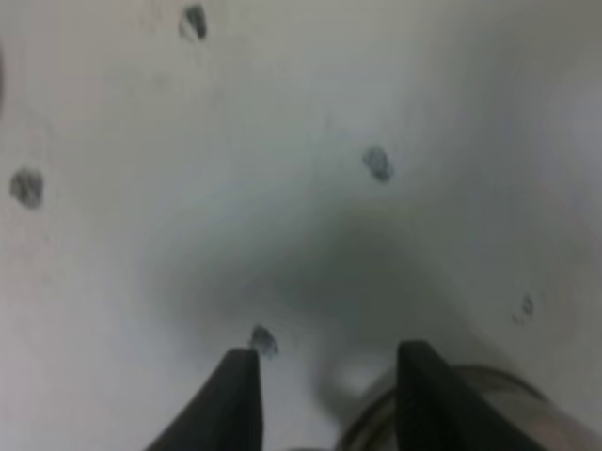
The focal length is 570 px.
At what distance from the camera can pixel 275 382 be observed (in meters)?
0.19

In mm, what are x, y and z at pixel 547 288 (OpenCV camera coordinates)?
(89, 23, 211)

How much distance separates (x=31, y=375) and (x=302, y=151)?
0.11 meters

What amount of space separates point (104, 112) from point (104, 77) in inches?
0.42

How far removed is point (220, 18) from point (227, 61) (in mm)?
14

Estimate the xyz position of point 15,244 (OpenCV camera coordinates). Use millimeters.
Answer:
(-86, 5, 173)

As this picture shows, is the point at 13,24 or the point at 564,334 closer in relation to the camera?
the point at 13,24

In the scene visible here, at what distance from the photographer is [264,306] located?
0.19 metres

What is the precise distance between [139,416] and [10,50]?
118 mm

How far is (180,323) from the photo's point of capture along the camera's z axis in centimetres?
18.3

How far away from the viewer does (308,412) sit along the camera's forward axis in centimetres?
19.2

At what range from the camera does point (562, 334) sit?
213 millimetres

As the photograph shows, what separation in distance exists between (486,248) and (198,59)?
118 millimetres

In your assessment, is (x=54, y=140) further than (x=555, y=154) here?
No

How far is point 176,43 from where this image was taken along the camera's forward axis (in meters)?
0.18

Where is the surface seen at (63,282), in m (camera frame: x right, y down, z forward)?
(-0.073, 0.017, 0.176)

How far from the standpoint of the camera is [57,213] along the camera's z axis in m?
0.18

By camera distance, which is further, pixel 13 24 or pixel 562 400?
pixel 562 400

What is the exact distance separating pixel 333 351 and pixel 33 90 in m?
0.12

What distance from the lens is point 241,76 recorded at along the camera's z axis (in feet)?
0.62

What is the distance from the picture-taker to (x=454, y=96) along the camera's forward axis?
8.02 inches
